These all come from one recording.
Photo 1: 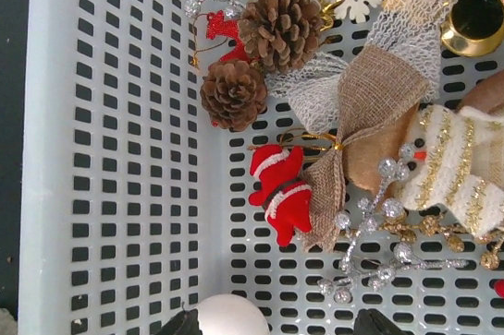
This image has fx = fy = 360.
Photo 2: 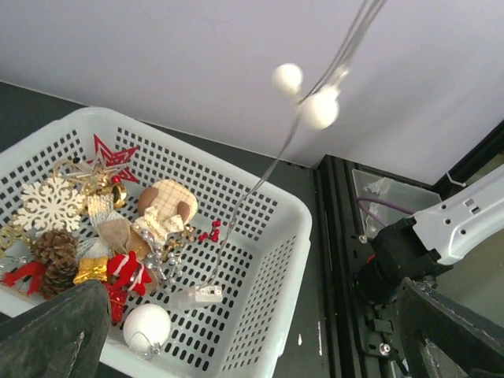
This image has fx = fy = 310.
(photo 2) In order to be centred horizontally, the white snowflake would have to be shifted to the right.
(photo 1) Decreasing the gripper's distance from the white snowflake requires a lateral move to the right.
